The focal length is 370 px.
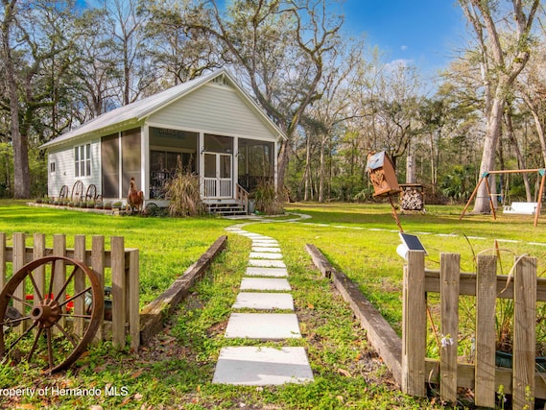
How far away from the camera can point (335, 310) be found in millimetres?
3172

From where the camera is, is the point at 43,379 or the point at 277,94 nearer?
the point at 43,379

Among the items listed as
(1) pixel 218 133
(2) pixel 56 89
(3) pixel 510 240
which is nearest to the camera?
(3) pixel 510 240

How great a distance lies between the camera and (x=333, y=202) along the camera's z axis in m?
30.2

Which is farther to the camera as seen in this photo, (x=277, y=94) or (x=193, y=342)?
(x=277, y=94)

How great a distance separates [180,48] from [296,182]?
15.3 m

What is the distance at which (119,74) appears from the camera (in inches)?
1095

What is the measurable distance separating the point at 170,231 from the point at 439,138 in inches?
1122

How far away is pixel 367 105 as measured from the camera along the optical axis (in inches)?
1162

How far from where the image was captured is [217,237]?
7.35m

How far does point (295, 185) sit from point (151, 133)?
20.5 meters

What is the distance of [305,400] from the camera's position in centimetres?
181

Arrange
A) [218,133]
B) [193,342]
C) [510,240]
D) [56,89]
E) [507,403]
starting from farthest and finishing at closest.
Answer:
[56,89] → [218,133] → [510,240] → [193,342] → [507,403]

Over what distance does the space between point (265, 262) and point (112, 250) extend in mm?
2992

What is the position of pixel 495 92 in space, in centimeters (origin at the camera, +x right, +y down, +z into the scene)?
(889, -449, 1502)

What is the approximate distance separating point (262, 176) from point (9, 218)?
9.13m

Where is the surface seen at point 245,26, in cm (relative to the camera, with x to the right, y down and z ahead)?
(-160, -1020, 2095)

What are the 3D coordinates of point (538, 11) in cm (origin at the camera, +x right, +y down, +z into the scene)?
(1266, -925, 1800)

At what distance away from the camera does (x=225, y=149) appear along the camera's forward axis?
600 inches

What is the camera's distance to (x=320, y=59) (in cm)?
2026

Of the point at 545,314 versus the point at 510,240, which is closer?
the point at 545,314

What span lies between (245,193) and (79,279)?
12.0m

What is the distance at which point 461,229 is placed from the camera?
31.4ft
